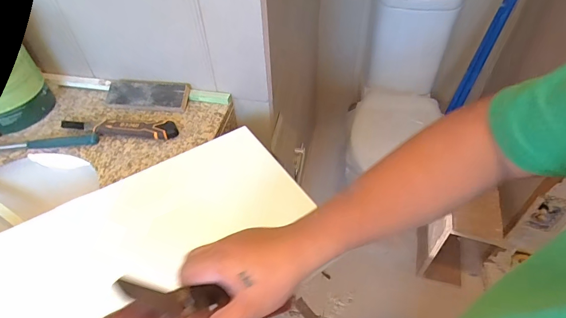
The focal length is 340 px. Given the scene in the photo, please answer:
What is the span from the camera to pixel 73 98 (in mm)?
794

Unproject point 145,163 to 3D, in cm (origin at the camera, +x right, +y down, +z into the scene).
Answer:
(-25.8, 0.9, 64.4)

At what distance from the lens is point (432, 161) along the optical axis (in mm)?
332

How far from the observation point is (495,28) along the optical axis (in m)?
1.159

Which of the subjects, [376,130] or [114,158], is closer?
[114,158]

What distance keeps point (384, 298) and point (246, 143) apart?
3.244 feet

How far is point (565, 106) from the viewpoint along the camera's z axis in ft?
0.860

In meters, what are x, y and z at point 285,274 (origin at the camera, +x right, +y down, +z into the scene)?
(0.002, 0.103, 0.306)

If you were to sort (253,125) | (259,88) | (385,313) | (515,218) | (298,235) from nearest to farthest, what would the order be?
(298,235) < (259,88) < (253,125) < (515,218) < (385,313)

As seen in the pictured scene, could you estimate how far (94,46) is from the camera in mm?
743

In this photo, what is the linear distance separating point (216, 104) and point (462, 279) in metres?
1.161

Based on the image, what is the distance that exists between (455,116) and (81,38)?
745 mm

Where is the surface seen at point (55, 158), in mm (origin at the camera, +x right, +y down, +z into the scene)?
(-476, -2, 718)

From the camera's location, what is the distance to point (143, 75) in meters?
0.782

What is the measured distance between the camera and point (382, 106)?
1327 mm

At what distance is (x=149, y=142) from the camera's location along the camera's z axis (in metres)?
0.681

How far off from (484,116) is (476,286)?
3.989 feet

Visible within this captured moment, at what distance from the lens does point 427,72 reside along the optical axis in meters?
1.463

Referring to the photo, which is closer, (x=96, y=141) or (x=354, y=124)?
(x=96, y=141)

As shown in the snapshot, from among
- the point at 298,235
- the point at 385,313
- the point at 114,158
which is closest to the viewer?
the point at 298,235

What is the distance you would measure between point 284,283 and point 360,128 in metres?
1.070

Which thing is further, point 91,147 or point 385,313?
point 385,313

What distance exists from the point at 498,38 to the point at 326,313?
3.801ft
